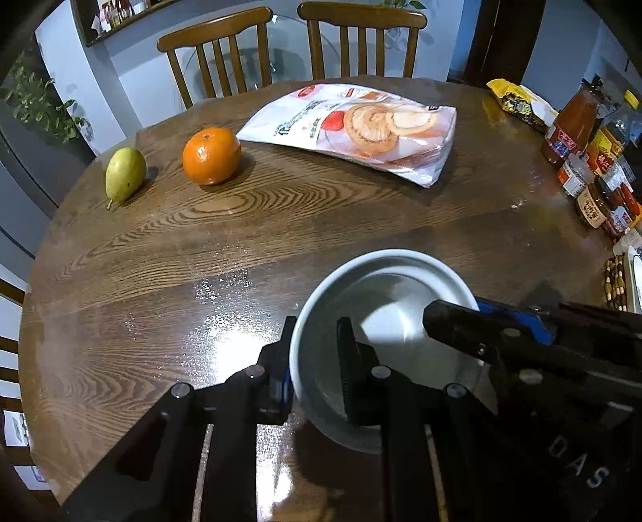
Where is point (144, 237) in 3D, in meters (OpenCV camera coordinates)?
(-0.180, -0.025, 0.202)

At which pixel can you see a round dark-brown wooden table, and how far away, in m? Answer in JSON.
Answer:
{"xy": [281, 225], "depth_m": 0.201}

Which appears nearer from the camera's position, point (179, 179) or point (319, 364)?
point (319, 364)

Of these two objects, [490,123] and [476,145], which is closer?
[476,145]

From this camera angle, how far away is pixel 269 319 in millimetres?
167

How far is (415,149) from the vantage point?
174 millimetres

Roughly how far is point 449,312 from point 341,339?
46 millimetres

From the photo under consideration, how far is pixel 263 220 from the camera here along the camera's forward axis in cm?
20.4

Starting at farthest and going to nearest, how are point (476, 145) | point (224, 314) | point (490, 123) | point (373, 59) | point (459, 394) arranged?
point (373, 59), point (490, 123), point (476, 145), point (224, 314), point (459, 394)

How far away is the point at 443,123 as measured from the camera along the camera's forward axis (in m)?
0.17

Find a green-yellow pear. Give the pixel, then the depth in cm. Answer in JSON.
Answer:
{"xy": [125, 174], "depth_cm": 19.6}

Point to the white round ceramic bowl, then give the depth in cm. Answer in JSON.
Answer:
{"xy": [385, 289], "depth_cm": 11.9}

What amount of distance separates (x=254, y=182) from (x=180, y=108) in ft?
3.78

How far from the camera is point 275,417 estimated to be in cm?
6.5

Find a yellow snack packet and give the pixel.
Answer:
(518, 102)

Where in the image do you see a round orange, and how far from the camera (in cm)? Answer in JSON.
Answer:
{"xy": [212, 155], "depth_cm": 19.0}

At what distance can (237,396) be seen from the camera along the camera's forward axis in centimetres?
6.3

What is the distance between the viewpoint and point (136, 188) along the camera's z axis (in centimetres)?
22.3

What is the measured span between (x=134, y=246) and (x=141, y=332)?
0.09 metres

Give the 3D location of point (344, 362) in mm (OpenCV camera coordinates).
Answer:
(8, 37, 85)

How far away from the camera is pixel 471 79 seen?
208.3cm

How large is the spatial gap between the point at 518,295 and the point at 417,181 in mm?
138

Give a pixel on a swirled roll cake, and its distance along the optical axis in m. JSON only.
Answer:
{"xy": [361, 129], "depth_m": 0.190}
